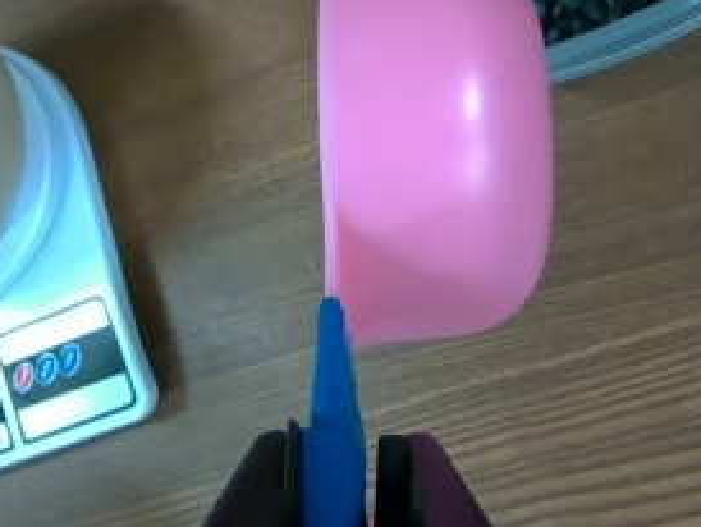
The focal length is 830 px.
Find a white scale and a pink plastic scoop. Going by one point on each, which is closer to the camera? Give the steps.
White scale: at (11, 372), depth ≈ 41.0 cm
Pink plastic scoop: at (438, 124), depth ≈ 11.3 cm
Comparison: 11.3 < 41.0
Answer: pink plastic scoop
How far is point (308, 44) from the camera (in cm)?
41.1
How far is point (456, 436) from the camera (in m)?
0.362
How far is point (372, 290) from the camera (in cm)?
11.9
